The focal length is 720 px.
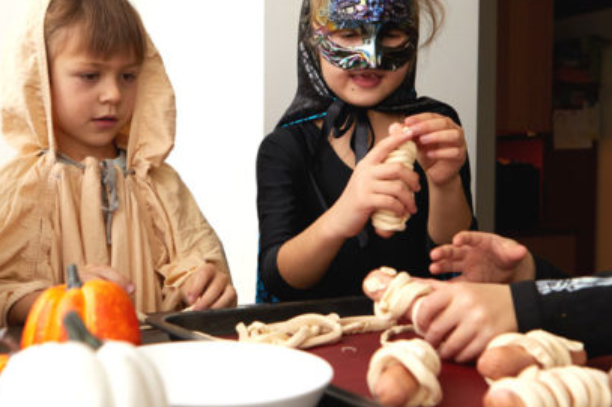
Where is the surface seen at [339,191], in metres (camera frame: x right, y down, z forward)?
(0.08, -0.03, 1.77)

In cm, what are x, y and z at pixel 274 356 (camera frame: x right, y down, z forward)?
(-3, 14, 67)

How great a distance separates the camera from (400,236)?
5.67 ft

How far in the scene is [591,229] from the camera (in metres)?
6.69

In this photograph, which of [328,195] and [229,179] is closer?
[328,195]

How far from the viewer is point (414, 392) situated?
67 cm

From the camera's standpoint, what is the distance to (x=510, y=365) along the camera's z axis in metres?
0.73

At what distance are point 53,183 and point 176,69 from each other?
4.99 ft

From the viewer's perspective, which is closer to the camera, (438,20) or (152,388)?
(152,388)

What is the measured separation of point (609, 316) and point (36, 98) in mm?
1256

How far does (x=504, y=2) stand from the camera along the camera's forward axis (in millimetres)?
3809

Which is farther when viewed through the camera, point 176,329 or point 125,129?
point 125,129

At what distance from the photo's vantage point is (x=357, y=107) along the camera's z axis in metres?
1.75

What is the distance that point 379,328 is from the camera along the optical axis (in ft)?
3.39

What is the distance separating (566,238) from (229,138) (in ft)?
9.28

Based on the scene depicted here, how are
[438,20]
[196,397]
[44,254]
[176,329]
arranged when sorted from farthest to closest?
[438,20] → [44,254] → [176,329] → [196,397]

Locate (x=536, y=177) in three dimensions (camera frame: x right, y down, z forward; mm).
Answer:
(1376, -156, 4518)

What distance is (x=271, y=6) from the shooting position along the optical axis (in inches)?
93.6

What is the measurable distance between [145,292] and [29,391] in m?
1.29

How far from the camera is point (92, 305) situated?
0.79 m

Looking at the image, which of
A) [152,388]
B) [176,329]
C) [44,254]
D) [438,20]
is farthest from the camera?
[438,20]

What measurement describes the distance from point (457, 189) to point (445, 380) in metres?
0.80

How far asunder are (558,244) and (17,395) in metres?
4.60
